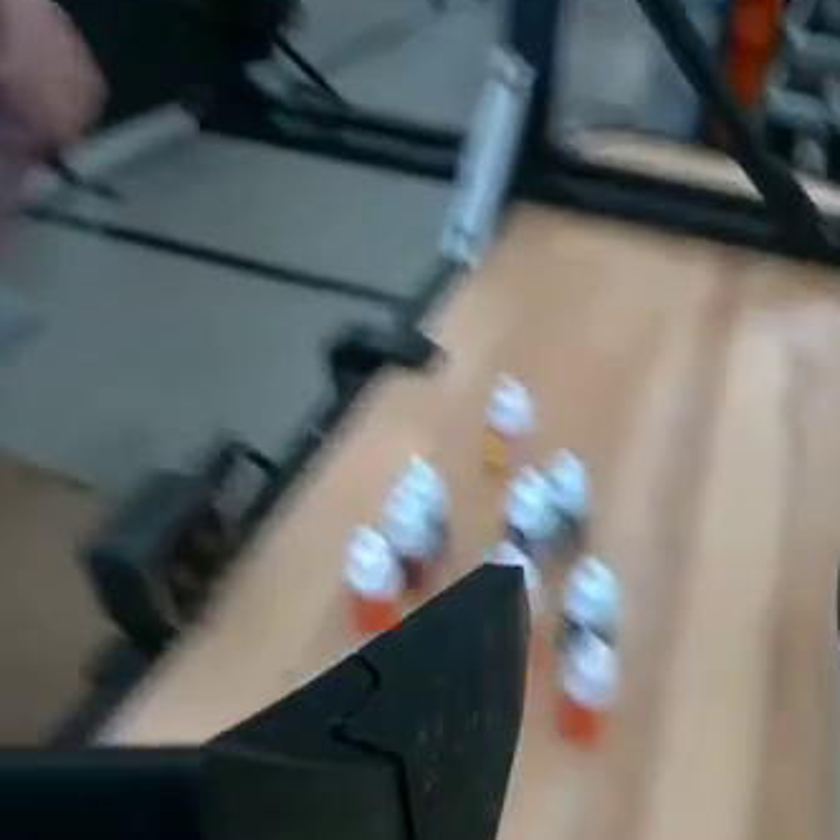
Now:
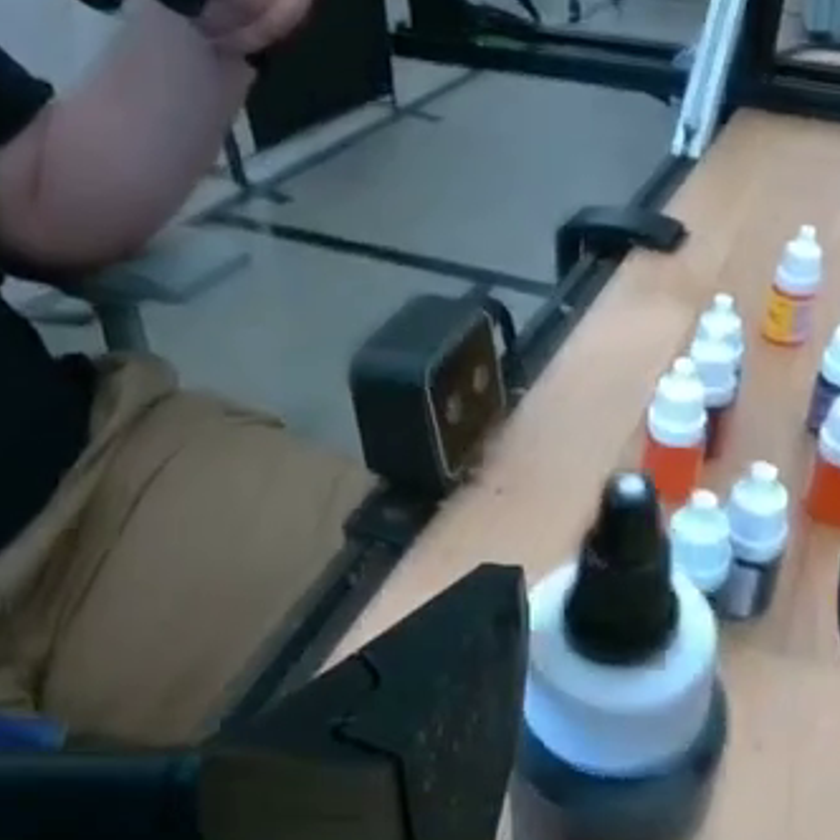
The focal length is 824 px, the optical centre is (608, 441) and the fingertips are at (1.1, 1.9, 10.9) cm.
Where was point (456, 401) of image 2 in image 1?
[182, 564]
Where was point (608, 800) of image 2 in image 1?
out of view
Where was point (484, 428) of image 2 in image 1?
[221, 566]
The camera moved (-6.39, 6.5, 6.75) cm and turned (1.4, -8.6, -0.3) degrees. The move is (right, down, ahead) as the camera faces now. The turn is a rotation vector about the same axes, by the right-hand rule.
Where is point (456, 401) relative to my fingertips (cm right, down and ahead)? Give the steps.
In image 1: (182, 564)
Lens distortion: small
Without the rotation = (182, 564) rotated by (-1.4, 8.6, 0.3) degrees = (327, 575)
Shift in y = 575 - 401 = 174 px
Pixels from centre = 575 - 441 = 134 px
Depth = (focal length · move down - pixels from centre · move ahead) / shift = (824 · 6.5 - 134 · 6.75) / 174 = (5356 - 904.5) / 174 = 4451.5 / 174 = 25.6 cm
Right of the camera = (x - centre x) · depth / focal length = (456 - 608) · 25.6 / 824 = -4.7 cm
Down from the camera = (y - centre y) · depth / focal length = (401 - 441) · 25.6 / 824 = -1.2 cm
From the fingertips = (right, down, depth) - fingertips = (-4.7, -1.2, 25.6) - (1.1, 1.9, 10.9) = (-5.8, -3.1, 14.7) cm
Between the fingers? no
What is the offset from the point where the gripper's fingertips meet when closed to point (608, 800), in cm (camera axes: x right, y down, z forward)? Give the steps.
In image 1: out of view, so can't triangulate
Depth by eye ≈ 10.8 cm
Right of the camera = (x - centre x) · depth / focal length = (608 - 608) · 10.8 / 824 = 0.0 cm
Down from the camera = (y - centre y) · depth / focal length = (800 - 441) · 10.8 / 824 = 4.7 cm
From the fingertips = (right, down, depth) - fingertips = (0.0, 4.7, 10.8) - (1.1, 1.9, 10.9) = (-1.1, 2.8, -0.1) cm
Between the fingers? no
